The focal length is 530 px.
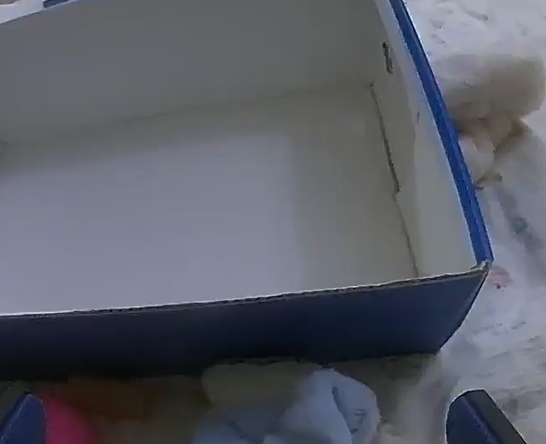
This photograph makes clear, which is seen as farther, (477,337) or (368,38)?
(368,38)

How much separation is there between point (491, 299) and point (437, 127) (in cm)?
13.1

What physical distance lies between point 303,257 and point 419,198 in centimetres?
8.3

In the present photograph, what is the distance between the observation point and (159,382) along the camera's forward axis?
292 millimetres

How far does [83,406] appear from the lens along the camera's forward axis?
281 millimetres

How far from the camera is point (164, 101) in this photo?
409 mm

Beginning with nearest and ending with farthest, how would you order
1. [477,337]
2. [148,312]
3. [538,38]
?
1. [148,312]
2. [477,337]
3. [538,38]

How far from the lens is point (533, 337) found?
275mm

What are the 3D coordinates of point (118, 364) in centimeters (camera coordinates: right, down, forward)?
(-8.4, 7.7, 26.9)

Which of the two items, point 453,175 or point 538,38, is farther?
point 538,38

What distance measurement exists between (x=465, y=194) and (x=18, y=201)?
1.120ft

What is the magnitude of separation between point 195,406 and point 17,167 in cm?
26.9

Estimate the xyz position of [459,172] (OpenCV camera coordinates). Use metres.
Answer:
(0.081, -0.022, 0.217)

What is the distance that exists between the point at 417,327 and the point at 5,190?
344 millimetres

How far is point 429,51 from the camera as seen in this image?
541 millimetres

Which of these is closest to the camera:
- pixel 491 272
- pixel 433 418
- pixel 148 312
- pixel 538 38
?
pixel 148 312

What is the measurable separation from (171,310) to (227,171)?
0.193 meters

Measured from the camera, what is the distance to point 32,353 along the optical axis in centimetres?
25.0

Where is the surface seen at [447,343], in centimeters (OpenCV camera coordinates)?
(10.3, 7.0, 28.9)

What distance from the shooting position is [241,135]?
39.5 cm

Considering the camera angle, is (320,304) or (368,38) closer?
(320,304)

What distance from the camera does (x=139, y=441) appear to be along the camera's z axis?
10.47 inches

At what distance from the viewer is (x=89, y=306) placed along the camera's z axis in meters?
0.332
